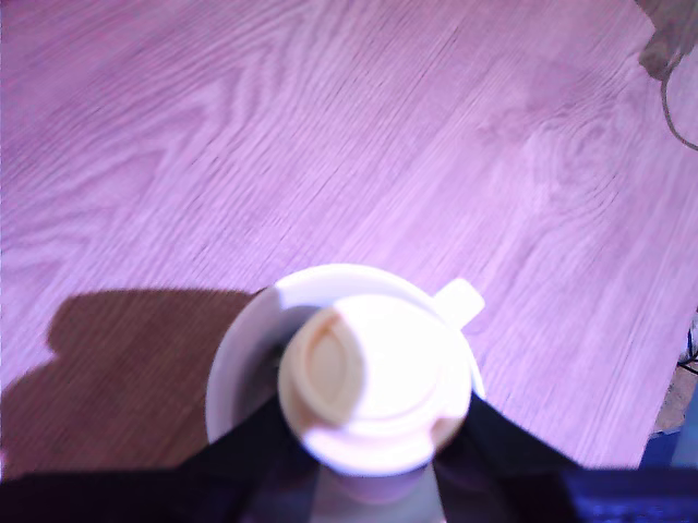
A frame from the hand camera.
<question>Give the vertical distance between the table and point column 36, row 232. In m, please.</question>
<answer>0.000 m.</answer>
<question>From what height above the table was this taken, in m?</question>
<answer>0.223 m.</answer>
